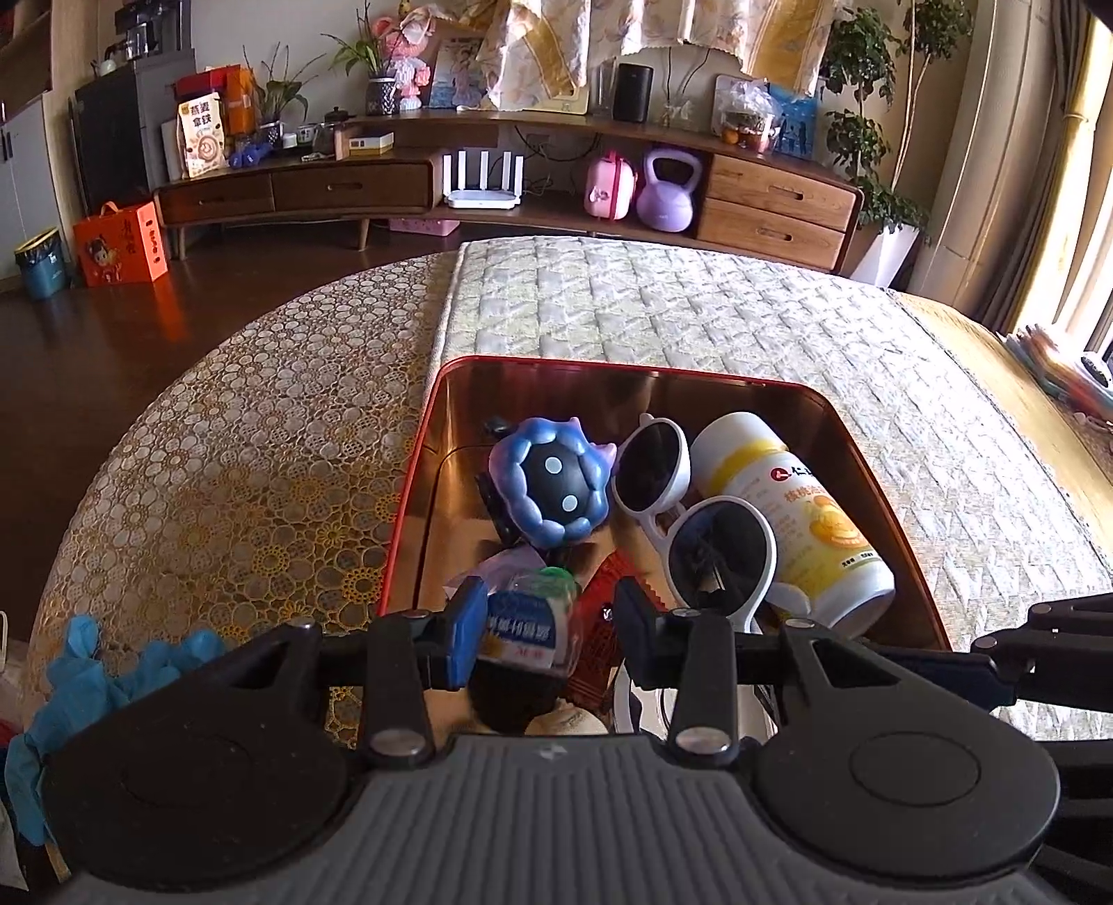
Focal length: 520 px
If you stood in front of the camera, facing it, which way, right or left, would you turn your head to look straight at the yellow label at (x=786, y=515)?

Left

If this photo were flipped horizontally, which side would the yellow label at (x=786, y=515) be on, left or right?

Left

